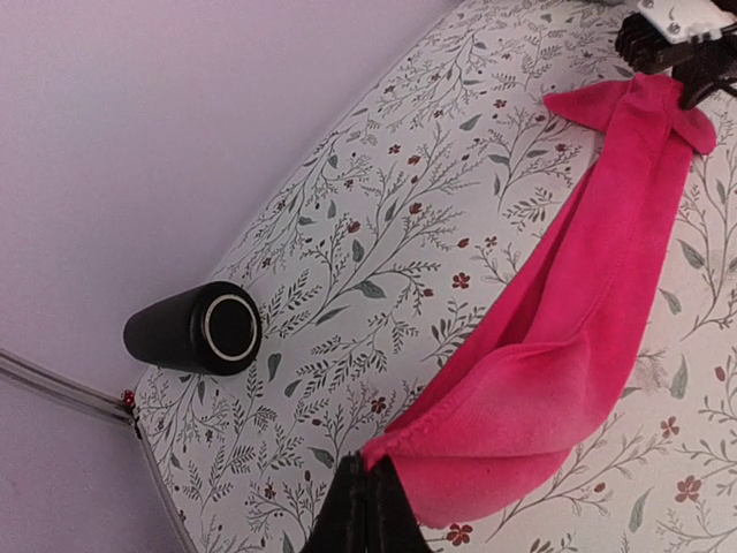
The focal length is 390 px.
- Please report the distance between the lens and the towel at (x=554, y=357).
- 8.9 in
- closest to cam between pixel (x=275, y=245) and pixel (x=582, y=289)?
- Pixel (x=582, y=289)
- camera to pixel (x=187, y=172) distance pls
- 18.5 in
